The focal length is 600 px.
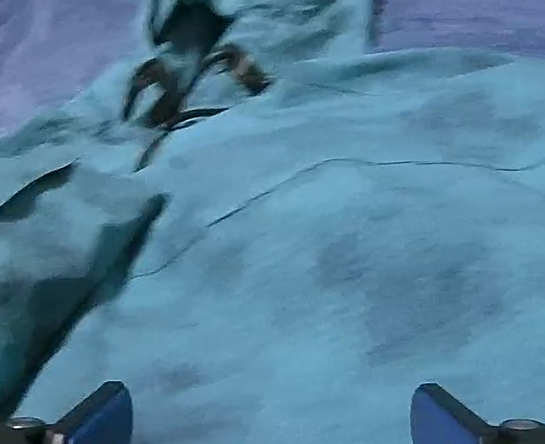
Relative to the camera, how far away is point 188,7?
610mm

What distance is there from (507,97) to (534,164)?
0.086 meters

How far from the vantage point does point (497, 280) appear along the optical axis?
0.211 m

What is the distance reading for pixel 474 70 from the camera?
1.366 feet

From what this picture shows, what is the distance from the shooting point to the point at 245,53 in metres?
0.558

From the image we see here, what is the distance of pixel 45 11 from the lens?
120.6cm

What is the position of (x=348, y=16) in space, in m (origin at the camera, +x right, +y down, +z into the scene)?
(0.075, -0.202, 0.586)

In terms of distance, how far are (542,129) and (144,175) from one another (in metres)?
0.270

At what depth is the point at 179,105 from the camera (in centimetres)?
55.2

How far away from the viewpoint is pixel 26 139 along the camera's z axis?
54.8 cm

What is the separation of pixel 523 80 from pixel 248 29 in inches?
11.30

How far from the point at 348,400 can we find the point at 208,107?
1.235 ft

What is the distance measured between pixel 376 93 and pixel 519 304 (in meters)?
0.260

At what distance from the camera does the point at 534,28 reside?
1.531ft

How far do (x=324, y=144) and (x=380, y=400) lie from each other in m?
0.210

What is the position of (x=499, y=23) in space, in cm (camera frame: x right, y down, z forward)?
(20.1, -17.7, 50.5)

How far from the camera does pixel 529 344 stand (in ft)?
0.616

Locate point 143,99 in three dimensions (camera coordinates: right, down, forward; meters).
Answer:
(-0.123, -0.117, 0.577)
